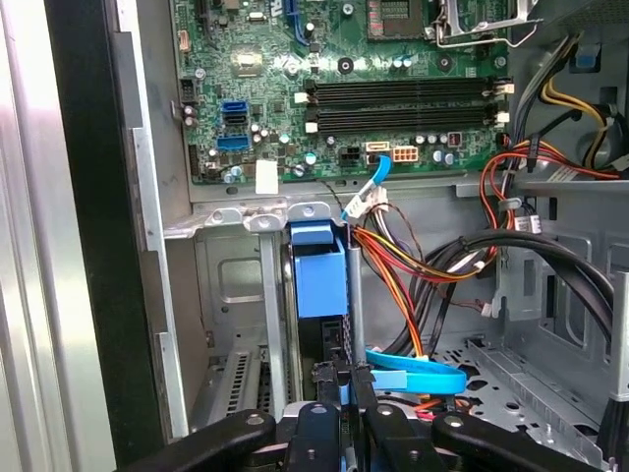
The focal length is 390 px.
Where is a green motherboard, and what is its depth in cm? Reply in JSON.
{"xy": [324, 88], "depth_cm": 28.7}
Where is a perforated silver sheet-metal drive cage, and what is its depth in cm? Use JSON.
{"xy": [237, 294], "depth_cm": 32.3}
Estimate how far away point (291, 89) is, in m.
0.290
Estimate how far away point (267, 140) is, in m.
0.293
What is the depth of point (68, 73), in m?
0.130
